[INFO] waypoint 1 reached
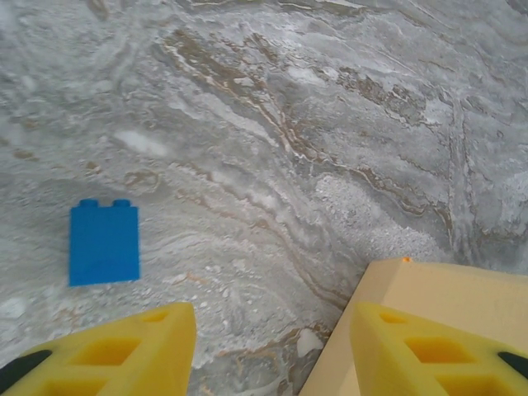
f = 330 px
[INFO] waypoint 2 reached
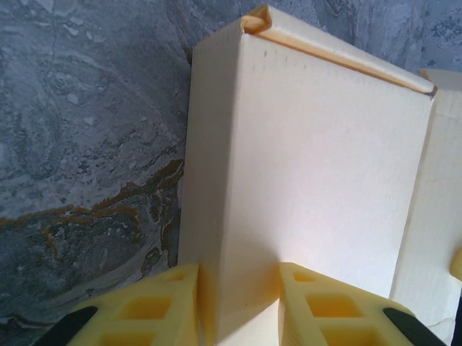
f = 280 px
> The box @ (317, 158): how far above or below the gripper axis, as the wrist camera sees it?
Up: 3.7 cm
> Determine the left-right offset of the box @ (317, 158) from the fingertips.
Right: 2.5 cm
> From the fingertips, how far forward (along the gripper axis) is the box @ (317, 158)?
1.5 cm
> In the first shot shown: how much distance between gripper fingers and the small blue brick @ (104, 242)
10.8 cm
